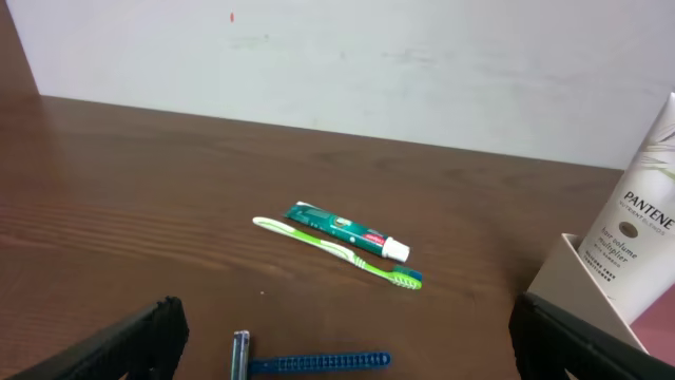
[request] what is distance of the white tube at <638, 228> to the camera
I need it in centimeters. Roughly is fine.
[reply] Approx. 23 cm
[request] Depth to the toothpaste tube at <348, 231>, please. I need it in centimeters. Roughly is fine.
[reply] Approx. 36 cm
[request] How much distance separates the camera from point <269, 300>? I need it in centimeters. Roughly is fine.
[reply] Approx. 29 cm
